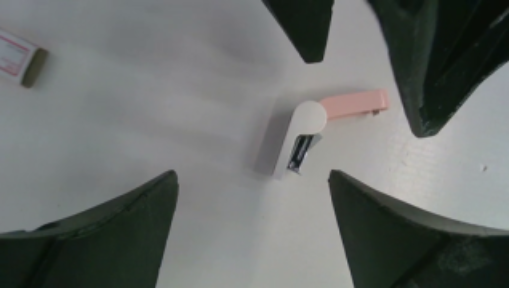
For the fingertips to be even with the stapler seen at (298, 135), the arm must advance 5.1 centimetres.
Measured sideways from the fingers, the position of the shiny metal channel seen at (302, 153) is 3.8 centimetres to the right.
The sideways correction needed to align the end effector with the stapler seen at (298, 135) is 3.4 centimetres to the right.
